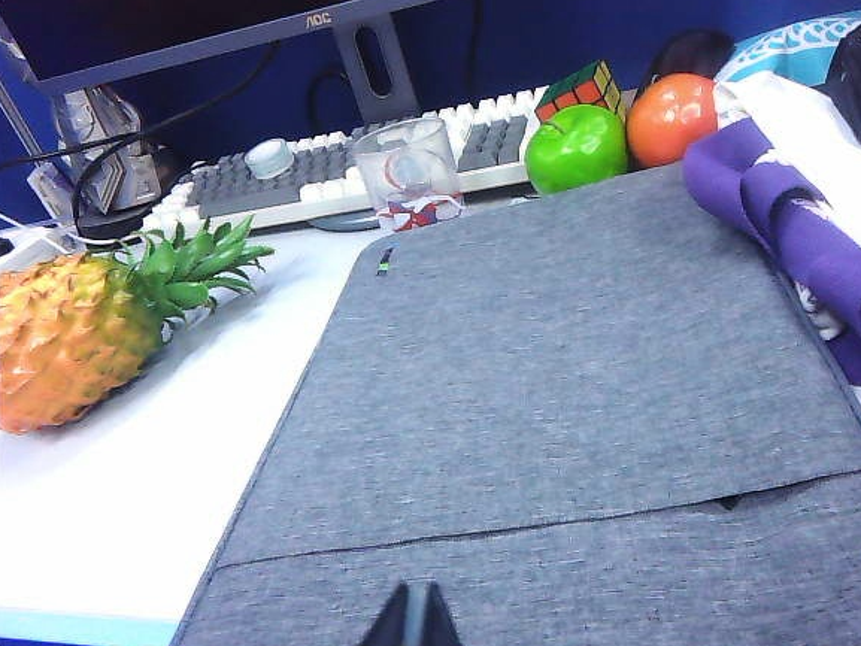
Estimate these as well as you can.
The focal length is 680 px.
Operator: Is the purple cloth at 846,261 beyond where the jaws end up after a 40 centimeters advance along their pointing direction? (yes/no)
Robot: No
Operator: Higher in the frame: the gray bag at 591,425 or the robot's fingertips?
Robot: In the frame, the gray bag at 591,425 appears higher than the robot's fingertips.
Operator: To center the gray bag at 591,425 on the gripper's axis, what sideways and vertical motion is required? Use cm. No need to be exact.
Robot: The sideways and vertical offset from the gripper's axis to the gray bag at 591,425 is 6 centimeters to the right and 12 centimeters down.
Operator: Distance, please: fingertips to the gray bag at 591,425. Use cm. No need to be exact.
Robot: The gap is 22 centimeters.
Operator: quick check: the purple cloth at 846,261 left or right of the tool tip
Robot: right
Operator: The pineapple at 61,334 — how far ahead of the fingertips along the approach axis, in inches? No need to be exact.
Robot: That'd be 12 inches.
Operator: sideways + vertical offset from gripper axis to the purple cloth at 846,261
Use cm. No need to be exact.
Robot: Move 16 centimeters to the right and 5 centimeters down.
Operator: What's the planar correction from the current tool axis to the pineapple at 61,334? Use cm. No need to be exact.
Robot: In the gripper's own frame, pointing the fingers straight at the pineapple at 61,334 calls for a shift of 26 centimeters to the left and 15 centimeters down.
